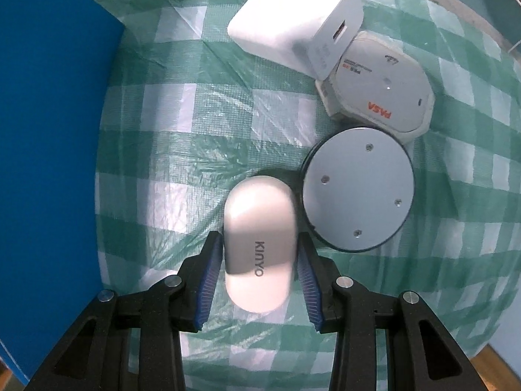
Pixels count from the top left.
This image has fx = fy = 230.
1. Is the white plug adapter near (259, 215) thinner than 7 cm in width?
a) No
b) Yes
b
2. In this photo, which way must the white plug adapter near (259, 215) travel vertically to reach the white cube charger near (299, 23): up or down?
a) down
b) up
b
